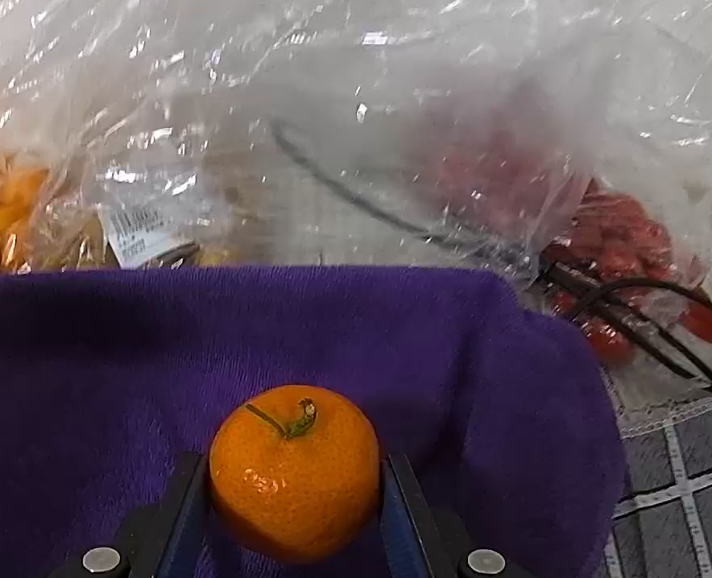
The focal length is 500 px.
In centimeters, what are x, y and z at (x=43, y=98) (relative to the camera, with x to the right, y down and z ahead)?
(-14.9, -10.0, 19.8)

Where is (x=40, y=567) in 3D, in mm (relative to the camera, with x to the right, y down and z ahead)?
(-99, 88, 117)

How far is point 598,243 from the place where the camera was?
204mm

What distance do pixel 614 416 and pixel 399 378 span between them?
0.074 m

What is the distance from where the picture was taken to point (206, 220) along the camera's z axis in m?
0.186

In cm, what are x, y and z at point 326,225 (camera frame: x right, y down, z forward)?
(-1.1, -2.5, 19.5)

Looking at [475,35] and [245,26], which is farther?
[245,26]

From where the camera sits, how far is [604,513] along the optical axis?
0.378 ft

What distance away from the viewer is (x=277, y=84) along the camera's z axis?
14.9cm

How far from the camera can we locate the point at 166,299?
16.7cm

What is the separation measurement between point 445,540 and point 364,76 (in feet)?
0.406

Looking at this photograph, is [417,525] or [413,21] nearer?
[417,525]

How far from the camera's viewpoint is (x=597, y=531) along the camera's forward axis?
110 millimetres

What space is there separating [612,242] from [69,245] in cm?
24.0

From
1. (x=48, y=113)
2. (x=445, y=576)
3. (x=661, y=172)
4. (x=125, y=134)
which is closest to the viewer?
(x=445, y=576)

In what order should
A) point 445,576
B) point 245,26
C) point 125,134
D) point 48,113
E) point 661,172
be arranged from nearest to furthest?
point 445,576 < point 245,26 < point 125,134 < point 48,113 < point 661,172

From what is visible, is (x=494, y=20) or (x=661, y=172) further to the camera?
(x=661, y=172)

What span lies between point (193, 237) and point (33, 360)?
84 mm

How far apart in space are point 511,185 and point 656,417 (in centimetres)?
10.6

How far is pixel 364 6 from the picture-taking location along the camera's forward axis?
0.421 ft

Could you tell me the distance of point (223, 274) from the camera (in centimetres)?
16.8

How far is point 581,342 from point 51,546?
0.627 ft

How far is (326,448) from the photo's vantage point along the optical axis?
0.102 m
